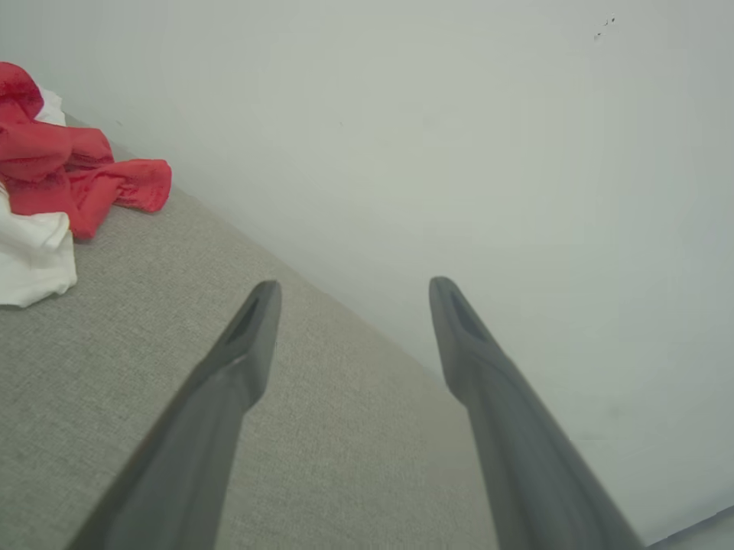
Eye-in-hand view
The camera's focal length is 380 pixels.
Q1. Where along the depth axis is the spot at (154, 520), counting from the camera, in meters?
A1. 0.056

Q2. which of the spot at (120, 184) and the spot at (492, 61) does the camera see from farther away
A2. spot at (492, 61)

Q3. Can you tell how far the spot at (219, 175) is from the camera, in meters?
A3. 0.619

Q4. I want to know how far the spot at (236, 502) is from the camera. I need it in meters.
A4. 0.228

